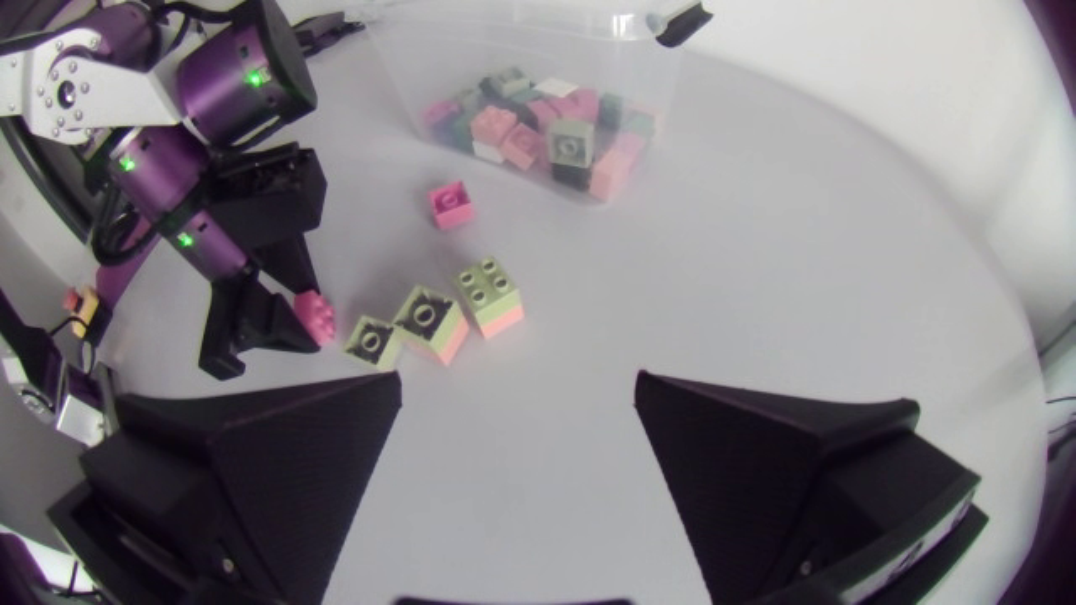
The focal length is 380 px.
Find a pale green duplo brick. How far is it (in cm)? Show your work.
Pixel: (483, 283)
Opposite edges: (475, 266), (502, 314)
Apparent span = sqrt((502 - 475)^2 + (314 - 266)^2) = 55 px
Physical span: about 3.6 cm
Depth = focal length * physical span / apparent span = 380 * 3.6 / 55 = 24.9 cm
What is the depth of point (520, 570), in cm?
17.6
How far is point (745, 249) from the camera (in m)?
0.277
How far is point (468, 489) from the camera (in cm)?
20.6
